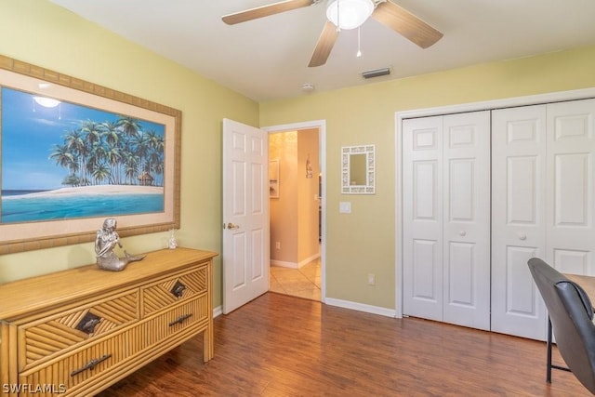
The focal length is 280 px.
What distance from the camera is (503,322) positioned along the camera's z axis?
2.50 metres

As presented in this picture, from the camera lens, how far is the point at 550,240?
2328mm

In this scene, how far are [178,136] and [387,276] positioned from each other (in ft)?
8.02

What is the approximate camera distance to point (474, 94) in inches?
100

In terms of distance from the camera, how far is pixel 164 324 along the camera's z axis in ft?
5.92

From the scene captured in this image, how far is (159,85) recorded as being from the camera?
2350 millimetres

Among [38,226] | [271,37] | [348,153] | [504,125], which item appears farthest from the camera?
[348,153]

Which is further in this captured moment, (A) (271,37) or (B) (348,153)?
(B) (348,153)

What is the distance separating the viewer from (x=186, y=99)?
8.52ft

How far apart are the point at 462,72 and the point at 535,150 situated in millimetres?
925

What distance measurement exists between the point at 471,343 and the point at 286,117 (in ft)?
9.55

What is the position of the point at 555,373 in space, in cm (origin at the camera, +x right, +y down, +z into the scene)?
(179, 121, 195)

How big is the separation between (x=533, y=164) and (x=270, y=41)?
2.38 metres

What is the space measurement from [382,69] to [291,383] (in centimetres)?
266

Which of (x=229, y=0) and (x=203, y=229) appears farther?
(x=203, y=229)

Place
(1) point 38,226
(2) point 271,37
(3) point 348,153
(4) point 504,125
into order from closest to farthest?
(1) point 38,226
(2) point 271,37
(4) point 504,125
(3) point 348,153

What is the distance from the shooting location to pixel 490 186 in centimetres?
252

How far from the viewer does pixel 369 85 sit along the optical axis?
116 inches

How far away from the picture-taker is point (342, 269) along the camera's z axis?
313 cm

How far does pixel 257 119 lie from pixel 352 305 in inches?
98.1

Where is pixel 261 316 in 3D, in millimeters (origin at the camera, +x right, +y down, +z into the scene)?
(-364, 1199, 2855)

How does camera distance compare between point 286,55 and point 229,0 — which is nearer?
point 229,0

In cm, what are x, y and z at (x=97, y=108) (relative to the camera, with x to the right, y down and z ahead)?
(-136, -61, 191)
